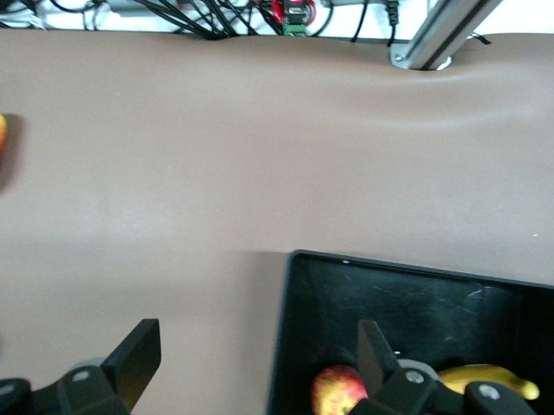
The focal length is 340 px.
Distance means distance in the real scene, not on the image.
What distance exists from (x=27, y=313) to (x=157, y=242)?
0.195 m

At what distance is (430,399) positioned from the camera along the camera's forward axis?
0.096 meters

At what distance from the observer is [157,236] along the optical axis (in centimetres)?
44.2

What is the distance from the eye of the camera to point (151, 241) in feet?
1.451

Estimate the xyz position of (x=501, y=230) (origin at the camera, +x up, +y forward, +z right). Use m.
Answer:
(-0.025, 0.437, 0.291)

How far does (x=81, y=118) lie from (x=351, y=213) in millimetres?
388

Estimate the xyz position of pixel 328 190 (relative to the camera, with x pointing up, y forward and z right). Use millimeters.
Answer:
(27, 443, 64)

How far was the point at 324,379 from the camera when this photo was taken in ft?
1.256

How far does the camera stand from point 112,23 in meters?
0.470

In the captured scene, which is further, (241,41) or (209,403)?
(241,41)

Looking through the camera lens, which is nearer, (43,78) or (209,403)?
(209,403)

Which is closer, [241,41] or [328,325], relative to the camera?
[328,325]

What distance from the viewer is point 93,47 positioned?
0.460m

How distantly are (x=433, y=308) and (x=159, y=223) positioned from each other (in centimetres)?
37.3

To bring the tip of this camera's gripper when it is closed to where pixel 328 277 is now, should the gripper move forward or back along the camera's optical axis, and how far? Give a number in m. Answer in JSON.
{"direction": "forward", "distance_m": 0.269}

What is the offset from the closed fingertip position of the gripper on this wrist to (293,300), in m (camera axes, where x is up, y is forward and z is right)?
(-0.053, 0.268, 0.027)

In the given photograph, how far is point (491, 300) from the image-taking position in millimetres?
429

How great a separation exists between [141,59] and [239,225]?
10.50 inches

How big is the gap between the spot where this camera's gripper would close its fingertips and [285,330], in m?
0.281

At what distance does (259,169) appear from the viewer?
1.465 feet

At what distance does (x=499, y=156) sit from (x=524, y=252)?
130 millimetres

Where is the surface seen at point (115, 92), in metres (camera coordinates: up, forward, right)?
(0.163, 0.456, -0.225)

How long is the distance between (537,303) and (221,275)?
0.392 meters

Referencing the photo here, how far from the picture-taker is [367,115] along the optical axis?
0.449 meters

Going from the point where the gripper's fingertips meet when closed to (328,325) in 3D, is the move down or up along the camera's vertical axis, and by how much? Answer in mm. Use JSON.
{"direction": "down", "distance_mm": 85}
